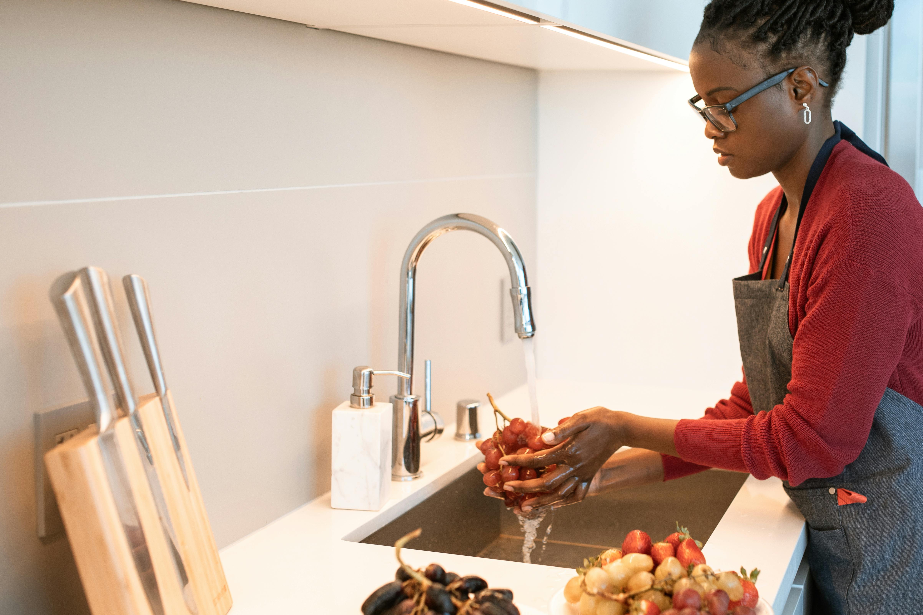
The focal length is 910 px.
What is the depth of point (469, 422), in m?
1.595
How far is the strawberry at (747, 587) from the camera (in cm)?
85.3
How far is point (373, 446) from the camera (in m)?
1.225
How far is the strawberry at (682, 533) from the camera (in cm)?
92.5
